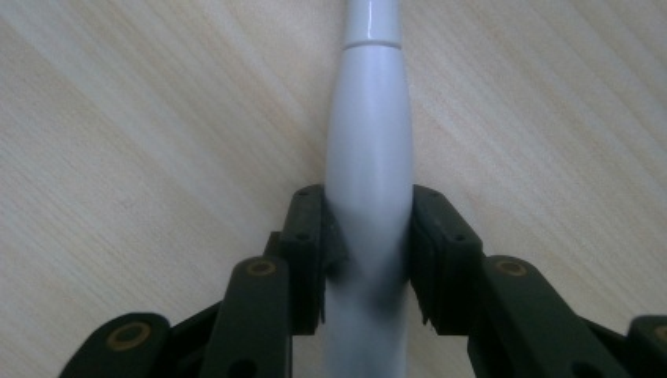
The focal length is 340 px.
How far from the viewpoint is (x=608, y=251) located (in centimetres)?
11.5

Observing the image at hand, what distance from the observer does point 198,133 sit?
0.358ft

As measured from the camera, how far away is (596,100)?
10.7 centimetres

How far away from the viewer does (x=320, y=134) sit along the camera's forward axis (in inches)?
4.30

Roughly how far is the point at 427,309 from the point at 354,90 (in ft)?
0.178

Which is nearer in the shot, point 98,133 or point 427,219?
point 427,219

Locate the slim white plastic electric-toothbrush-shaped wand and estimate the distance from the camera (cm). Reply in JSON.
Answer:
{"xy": [370, 158], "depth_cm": 8.1}

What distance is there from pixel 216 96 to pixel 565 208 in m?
0.119

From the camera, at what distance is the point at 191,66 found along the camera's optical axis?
0.348ft

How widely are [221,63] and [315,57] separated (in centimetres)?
2.9

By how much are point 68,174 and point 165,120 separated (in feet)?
0.124

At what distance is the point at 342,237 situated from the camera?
8.6 cm

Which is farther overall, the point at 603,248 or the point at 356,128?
the point at 603,248

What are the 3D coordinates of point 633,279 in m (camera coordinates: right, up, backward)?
(0.103, -0.031, -0.116)

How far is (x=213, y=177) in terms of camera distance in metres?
0.111

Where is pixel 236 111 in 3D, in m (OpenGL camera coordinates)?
(-0.030, 0.025, -0.108)

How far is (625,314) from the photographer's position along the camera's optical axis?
118 millimetres
